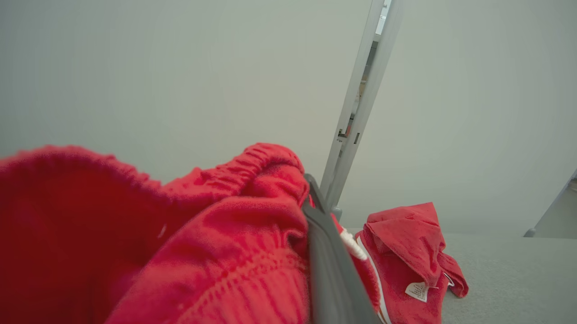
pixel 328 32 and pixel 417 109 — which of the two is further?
pixel 417 109

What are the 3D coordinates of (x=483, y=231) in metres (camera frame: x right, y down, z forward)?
(0.782, 0.277, 0.858)

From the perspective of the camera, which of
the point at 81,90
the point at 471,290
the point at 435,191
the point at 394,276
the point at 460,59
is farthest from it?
the point at 435,191

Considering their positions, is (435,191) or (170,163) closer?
(170,163)

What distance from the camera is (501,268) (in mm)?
403

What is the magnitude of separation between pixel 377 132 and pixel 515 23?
19.23 inches

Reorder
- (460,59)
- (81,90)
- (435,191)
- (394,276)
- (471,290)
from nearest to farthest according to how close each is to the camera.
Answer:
(394,276) → (471,290) → (81,90) → (460,59) → (435,191)

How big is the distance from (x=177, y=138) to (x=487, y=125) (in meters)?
0.931

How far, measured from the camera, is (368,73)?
1.940ft

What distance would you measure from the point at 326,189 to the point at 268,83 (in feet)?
1.197

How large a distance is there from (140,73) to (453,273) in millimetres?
737

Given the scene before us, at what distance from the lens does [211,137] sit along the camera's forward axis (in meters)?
0.603

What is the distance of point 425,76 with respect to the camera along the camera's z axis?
0.600 m

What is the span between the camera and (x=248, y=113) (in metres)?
0.590

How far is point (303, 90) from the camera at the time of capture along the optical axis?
584 millimetres

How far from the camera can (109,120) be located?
0.555 metres

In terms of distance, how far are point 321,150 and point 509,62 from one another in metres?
0.604

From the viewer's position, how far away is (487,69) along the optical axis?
61.1 cm

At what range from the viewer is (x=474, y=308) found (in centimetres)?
30.6

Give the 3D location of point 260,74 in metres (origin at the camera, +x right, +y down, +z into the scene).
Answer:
(-0.070, -0.220, 0.555)

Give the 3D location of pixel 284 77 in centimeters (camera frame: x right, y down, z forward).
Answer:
(-0.8, -21.7, 56.5)

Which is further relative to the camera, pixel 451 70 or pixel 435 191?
pixel 435 191

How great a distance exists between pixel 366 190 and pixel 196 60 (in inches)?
24.32
